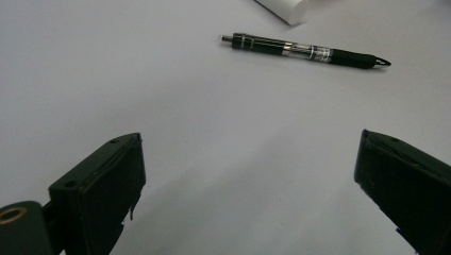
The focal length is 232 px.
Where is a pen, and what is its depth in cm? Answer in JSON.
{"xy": [305, 50], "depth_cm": 19.5}
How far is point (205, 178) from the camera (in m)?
0.131
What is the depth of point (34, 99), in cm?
14.7
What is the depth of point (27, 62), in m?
0.162
